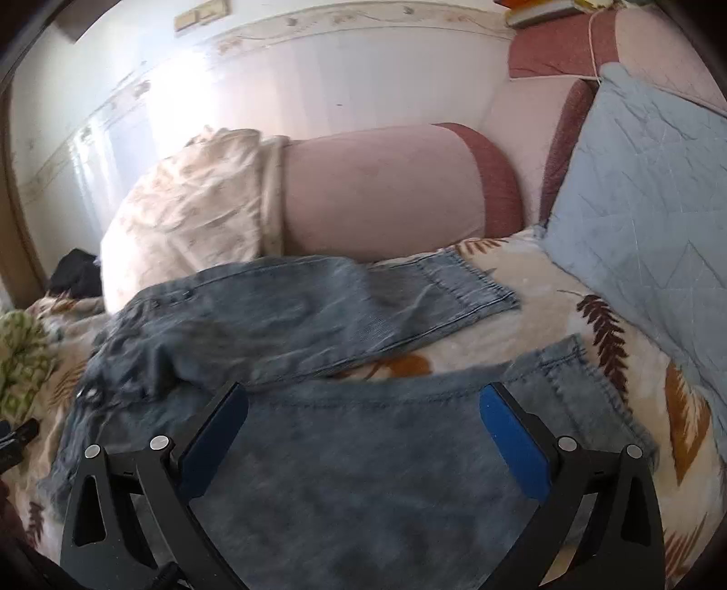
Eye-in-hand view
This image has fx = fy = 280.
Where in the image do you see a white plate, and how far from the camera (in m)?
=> I can't tell, because I don't see any white plate.
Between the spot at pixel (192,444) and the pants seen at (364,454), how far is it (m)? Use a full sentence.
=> The 3D distance between the pants seen at (364,454) and the spot at pixel (192,444) comes to 0.151 metres.
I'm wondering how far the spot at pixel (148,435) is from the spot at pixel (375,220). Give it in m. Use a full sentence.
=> The 3D distance between the spot at pixel (375,220) and the spot at pixel (148,435) comes to 0.430 metres.
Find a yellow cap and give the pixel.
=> The camera can't see the yellow cap from here.
